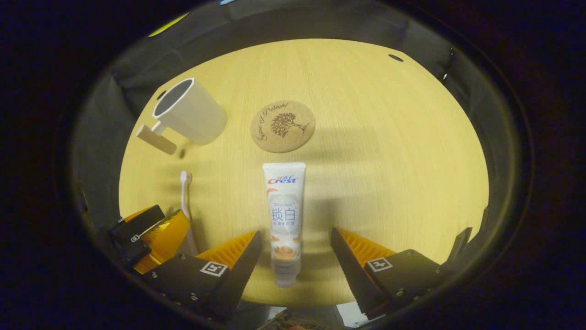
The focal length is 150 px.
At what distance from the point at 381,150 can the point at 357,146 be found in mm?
36

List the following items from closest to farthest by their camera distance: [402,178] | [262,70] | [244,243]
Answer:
[244,243] < [402,178] < [262,70]

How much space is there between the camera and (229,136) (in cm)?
20.0

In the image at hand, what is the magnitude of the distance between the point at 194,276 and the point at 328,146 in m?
0.196

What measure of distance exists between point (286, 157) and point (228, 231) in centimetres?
13.2

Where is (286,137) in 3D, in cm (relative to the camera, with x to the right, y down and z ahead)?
(-0.3, -5.9, 18.2)

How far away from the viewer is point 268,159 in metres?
0.184

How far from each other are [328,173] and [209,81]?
0.386m

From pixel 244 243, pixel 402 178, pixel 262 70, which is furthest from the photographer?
pixel 262 70

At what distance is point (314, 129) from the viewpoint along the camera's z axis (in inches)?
7.19

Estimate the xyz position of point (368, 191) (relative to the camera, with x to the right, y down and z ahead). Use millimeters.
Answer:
(95, 16, 163)

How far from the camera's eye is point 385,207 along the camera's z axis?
0.155 metres

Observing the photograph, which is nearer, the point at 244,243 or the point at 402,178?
the point at 244,243

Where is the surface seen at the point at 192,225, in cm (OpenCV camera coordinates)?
(-14.4, 7.8, 18.2)

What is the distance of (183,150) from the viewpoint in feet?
0.700

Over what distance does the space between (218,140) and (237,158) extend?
5.1cm

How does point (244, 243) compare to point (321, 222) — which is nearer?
point (244, 243)

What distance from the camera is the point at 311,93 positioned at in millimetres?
203

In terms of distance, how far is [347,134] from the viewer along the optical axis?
18.1cm

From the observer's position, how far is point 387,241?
145 millimetres

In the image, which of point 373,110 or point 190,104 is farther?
point 373,110

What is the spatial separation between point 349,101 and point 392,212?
19.3 centimetres

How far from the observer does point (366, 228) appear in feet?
0.505
